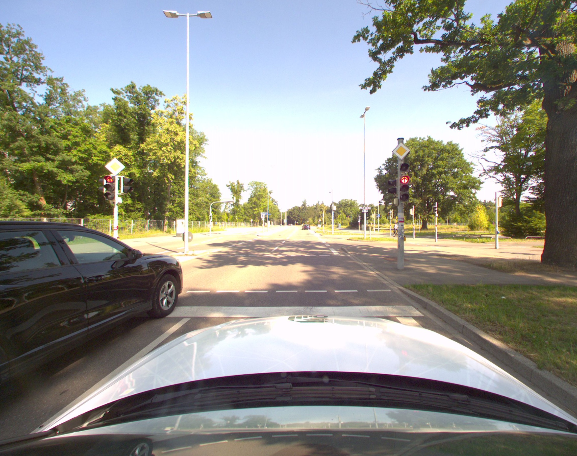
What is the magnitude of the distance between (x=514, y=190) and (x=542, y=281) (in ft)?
72.3

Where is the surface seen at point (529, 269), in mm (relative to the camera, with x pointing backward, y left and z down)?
(-6800, -7123, 1203)

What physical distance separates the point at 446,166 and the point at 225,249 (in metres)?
49.3

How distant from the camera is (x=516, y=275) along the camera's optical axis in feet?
21.2

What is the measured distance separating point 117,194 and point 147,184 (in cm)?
413

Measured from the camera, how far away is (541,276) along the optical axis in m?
6.23

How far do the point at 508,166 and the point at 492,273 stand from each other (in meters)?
22.3

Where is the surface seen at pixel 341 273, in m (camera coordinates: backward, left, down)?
(-7.26, -1.60, 1.36)

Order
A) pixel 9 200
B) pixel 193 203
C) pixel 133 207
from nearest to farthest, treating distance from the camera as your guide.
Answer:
pixel 9 200
pixel 133 207
pixel 193 203

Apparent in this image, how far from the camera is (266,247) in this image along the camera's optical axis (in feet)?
53.0

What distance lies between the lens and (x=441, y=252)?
11.9 meters

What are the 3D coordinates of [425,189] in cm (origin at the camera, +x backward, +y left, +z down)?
(-4545, -2659, -732)

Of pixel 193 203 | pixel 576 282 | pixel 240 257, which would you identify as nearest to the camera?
pixel 576 282

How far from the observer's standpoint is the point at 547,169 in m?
6.91

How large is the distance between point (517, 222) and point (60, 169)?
4305 cm

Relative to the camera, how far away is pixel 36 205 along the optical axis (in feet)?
80.0

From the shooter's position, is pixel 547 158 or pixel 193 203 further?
pixel 193 203

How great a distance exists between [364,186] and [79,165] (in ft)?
97.9

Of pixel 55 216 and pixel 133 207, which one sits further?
pixel 133 207

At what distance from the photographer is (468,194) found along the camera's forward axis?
41.4m

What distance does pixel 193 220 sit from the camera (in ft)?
172

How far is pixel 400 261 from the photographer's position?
9.15 meters

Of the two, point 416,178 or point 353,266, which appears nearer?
point 353,266
